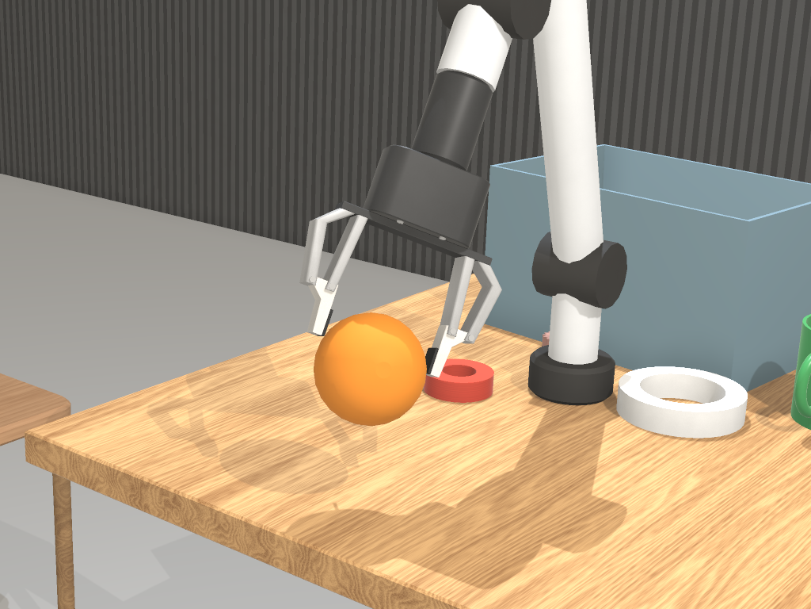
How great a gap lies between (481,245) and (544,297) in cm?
308.9

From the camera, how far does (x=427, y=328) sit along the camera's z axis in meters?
1.451

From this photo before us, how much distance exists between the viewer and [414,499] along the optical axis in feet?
3.455

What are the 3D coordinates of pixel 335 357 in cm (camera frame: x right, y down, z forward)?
(-4.9, 3.7, 97.5)

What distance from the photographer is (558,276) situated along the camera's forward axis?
1.234 metres

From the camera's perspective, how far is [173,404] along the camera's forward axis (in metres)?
1.219

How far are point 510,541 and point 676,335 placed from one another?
390 millimetres

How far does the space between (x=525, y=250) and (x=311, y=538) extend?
520 millimetres

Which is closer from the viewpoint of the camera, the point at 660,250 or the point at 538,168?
the point at 660,250

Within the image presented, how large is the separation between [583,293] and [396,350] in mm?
302

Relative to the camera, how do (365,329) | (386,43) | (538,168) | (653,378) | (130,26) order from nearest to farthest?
1. (365,329)
2. (653,378)
3. (538,168)
4. (386,43)
5. (130,26)

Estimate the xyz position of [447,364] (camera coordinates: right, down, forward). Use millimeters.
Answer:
(39, 56, 1291)

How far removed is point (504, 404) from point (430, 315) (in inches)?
10.37

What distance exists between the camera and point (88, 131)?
551.3 cm

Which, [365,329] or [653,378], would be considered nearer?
[365,329]

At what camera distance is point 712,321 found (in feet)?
4.196

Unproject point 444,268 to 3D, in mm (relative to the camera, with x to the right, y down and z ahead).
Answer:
(130, -119, 4601)

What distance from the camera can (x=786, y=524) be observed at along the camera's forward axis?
1038 millimetres

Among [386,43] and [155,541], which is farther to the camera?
[386,43]

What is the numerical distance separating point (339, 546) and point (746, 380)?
0.499 metres

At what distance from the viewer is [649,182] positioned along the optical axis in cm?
153.0

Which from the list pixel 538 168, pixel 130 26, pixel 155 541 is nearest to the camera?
pixel 538 168

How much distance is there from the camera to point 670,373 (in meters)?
1.276
